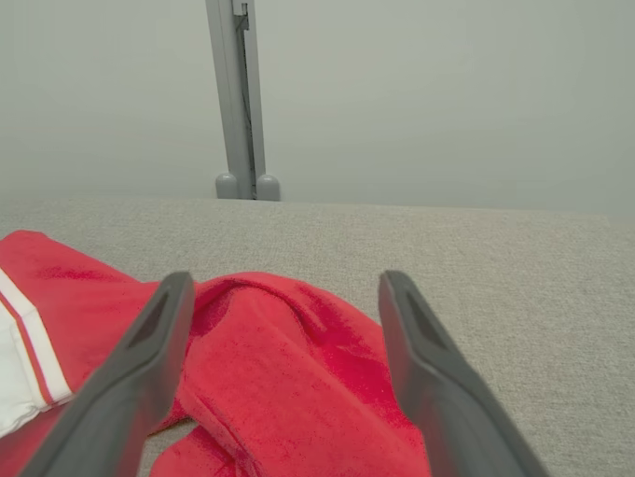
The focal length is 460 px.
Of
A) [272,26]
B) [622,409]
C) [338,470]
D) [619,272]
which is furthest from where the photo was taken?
[272,26]

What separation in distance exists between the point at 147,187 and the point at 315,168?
0.309 m

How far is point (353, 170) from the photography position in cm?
76.7

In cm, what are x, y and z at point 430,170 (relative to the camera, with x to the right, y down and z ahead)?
(17.9, -10.9, 75.6)

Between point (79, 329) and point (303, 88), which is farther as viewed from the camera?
point (303, 88)

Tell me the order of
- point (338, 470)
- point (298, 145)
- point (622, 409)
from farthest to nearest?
point (298, 145), point (622, 409), point (338, 470)

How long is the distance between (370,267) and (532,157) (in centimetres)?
49.0

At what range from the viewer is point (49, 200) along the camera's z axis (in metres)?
0.469

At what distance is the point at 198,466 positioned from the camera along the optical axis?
0.592 ft

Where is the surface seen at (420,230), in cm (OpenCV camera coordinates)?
(8.9, -0.7, 41.5)

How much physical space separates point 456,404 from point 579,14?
0.701 metres

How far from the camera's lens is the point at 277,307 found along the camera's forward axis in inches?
8.50

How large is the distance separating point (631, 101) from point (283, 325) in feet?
2.255

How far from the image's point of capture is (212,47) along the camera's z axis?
678 mm

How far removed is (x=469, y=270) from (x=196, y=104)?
21.16 inches

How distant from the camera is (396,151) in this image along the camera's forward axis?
744 millimetres

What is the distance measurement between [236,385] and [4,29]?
780 millimetres

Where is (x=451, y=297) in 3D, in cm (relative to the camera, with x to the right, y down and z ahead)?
(9.4, 4.1, 33.2)

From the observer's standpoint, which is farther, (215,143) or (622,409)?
(215,143)

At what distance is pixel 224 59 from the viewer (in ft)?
2.258

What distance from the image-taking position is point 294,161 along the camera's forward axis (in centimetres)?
76.9

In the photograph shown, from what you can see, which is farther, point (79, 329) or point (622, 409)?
point (622, 409)

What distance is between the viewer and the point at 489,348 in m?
0.293
